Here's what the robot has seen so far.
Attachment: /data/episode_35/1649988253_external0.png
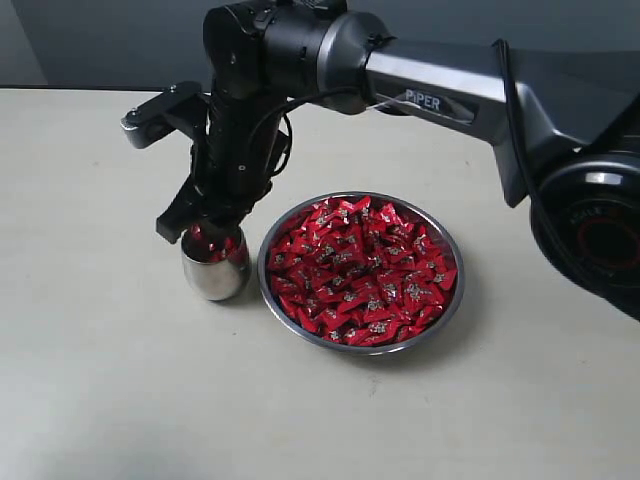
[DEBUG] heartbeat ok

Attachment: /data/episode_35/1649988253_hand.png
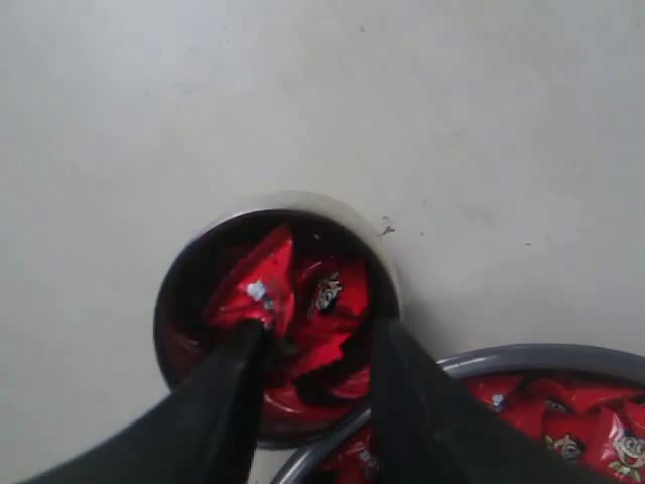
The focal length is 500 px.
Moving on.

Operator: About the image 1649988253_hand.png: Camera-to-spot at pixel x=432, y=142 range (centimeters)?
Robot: Maybe 20.9 centimetres.
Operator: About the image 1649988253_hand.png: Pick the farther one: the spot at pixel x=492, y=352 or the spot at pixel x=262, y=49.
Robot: Probably the spot at pixel x=262, y=49.
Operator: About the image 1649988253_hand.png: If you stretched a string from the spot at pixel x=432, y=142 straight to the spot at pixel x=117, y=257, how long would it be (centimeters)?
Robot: It's about 14.4 centimetres.
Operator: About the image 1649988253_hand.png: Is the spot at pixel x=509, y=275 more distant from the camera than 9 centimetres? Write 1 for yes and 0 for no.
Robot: 1
